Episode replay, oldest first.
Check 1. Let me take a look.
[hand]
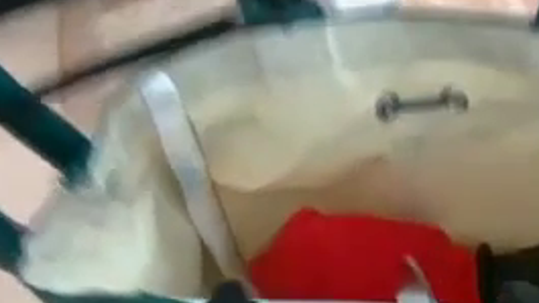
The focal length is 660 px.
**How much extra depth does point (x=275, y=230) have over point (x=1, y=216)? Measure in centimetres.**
8.5 cm

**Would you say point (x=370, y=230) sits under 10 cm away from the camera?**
No

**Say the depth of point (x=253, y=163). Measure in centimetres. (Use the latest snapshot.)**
24.7 cm

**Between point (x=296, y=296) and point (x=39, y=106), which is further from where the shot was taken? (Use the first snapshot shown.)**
Point (x=296, y=296)

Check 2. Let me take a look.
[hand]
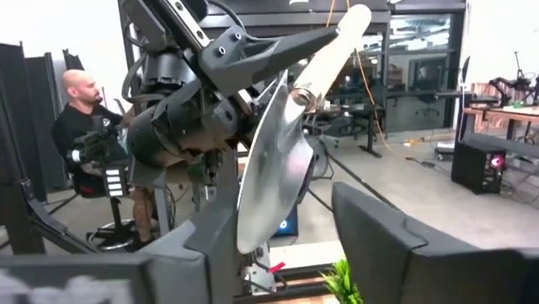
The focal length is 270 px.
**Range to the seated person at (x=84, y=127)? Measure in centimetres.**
151.9 cm

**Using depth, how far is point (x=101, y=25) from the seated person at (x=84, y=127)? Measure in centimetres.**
276.4 cm

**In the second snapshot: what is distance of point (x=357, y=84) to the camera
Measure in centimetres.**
466.9 cm

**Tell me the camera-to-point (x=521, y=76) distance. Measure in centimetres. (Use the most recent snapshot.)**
304.1 cm

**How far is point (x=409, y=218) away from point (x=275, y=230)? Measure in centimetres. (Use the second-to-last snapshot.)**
5.5 cm

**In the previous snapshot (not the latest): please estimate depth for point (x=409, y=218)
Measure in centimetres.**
26.1 cm

